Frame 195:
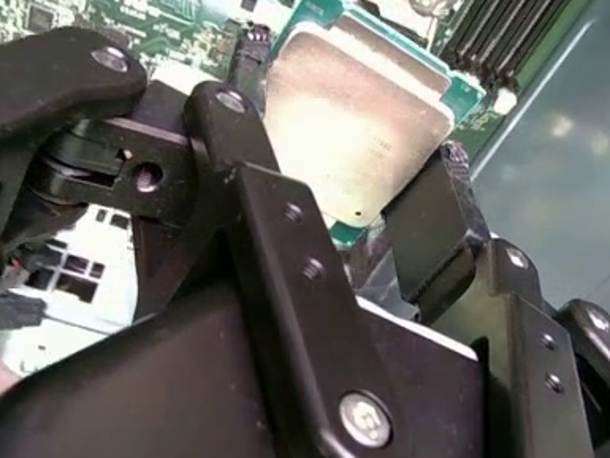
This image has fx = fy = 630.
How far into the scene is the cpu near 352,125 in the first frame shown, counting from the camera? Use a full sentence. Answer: Relative to the camera, the cpu near 352,125 in the first frame shown sits at a depth of 14.6 cm.
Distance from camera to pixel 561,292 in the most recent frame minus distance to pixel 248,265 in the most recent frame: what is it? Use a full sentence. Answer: With pixel 248,265 in the most recent frame set to zero depth, pixel 561,292 in the most recent frame sits at 15.2 cm.
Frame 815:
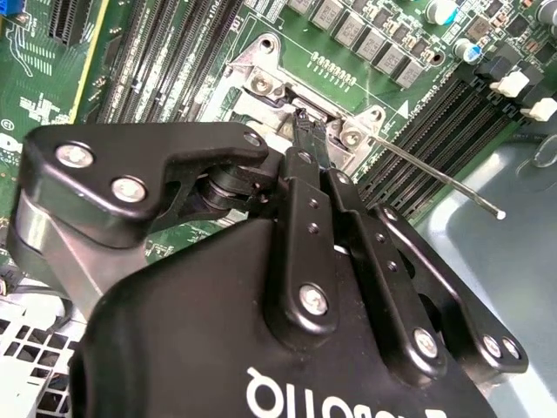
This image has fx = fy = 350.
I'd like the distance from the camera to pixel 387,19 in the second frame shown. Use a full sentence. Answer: Relative to the camera, pixel 387,19 in the second frame shown sits at a depth of 13.0 cm.
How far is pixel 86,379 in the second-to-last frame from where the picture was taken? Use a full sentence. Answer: Measured from the camera, pixel 86,379 in the second-to-last frame is 6.2 cm away.
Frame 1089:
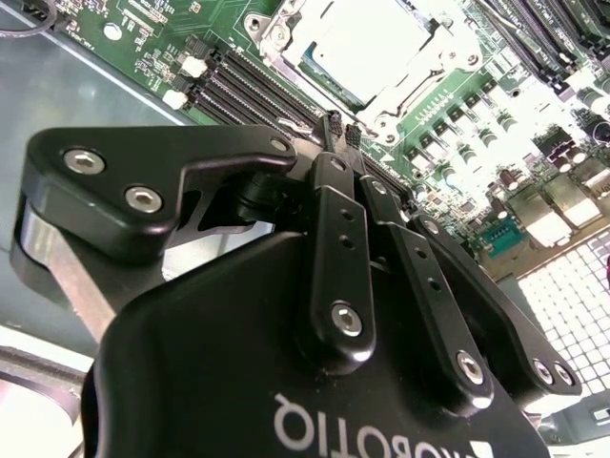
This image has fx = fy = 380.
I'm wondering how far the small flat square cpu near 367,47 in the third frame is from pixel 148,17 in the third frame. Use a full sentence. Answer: Going straight from pixel 148,17 in the third frame to the small flat square cpu near 367,47 in the third frame covers 10.5 cm.
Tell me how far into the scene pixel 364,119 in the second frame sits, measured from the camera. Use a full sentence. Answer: The distance from the camera to pixel 364,119 in the second frame is 15.2 cm.
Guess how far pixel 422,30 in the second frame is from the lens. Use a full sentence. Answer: Looking through the camera, pixel 422,30 in the second frame is about 13.3 cm away.
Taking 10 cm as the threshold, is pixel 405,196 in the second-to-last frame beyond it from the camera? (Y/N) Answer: Y
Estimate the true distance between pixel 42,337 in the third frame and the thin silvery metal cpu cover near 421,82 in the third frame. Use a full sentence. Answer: The straight-line distance between pixel 42,337 in the third frame and the thin silvery metal cpu cover near 421,82 in the third frame is 18.6 cm.
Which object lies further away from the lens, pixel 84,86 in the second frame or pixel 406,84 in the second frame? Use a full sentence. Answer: Between pixel 84,86 in the second frame and pixel 406,84 in the second frame, the greater distance from the camera belongs to pixel 406,84 in the second frame.
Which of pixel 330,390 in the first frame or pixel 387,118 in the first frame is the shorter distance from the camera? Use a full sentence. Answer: In the comparison between pixel 330,390 in the first frame and pixel 387,118 in the first frame, the closer to the camera is pixel 330,390 in the first frame.
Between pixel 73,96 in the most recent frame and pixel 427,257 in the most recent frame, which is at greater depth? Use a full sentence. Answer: Between pixel 73,96 in the most recent frame and pixel 427,257 in the most recent frame, the greater distance from the camera belongs to pixel 73,96 in the most recent frame.
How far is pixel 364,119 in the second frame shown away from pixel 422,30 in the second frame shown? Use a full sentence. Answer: Pixel 422,30 in the second frame shown lies at a distance from pixel 364,119 in the second frame shown of about 4.0 cm.
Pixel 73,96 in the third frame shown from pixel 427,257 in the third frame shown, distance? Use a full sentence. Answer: A straight line from pixel 73,96 in the third frame shown to pixel 427,257 in the third frame shown would be 16.5 cm long.
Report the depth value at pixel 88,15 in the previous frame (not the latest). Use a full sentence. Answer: Pixel 88,15 in the previous frame (not the latest) is at a depth of 12.5 cm.
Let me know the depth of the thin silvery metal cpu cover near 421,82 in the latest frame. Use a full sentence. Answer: Looking through the camera, the thin silvery metal cpu cover near 421,82 in the latest frame is about 18.9 cm away.
